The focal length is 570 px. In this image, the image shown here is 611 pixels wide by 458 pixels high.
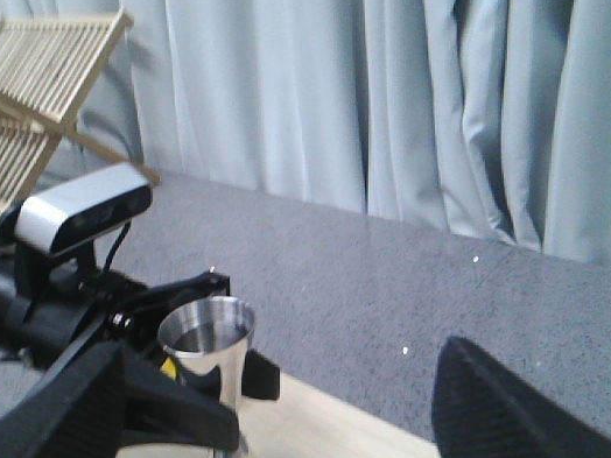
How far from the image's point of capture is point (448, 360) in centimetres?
11.1

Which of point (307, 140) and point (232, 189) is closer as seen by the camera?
point (307, 140)

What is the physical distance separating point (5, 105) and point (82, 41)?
7.53 inches

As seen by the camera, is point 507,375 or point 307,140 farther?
point 307,140

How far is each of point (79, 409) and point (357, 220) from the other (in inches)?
27.05

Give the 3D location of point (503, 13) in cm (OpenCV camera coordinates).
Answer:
(18.9, -20.7, 55.6)

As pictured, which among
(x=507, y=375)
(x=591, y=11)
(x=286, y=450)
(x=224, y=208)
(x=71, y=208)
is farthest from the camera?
(x=224, y=208)

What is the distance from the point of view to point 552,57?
558 mm

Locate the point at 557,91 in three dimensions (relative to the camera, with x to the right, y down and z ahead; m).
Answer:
(0.248, -0.136, 0.574)

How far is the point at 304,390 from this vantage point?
447mm

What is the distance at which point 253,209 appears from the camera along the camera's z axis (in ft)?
2.761

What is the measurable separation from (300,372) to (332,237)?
0.266 m

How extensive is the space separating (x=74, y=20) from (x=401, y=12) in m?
0.592

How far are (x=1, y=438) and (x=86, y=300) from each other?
22.4 cm

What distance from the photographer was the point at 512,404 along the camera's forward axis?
8.9 centimetres

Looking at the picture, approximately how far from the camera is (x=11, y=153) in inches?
34.85

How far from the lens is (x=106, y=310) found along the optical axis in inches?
11.60

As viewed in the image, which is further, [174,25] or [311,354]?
[174,25]

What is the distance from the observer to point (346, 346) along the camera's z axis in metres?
0.524

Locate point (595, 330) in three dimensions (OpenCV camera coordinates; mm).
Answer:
(253, 89, 512)

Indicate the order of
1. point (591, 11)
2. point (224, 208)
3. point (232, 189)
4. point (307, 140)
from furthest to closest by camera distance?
point (232, 189), point (224, 208), point (307, 140), point (591, 11)

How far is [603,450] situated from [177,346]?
22.4 cm

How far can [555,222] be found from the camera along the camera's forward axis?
0.618 m
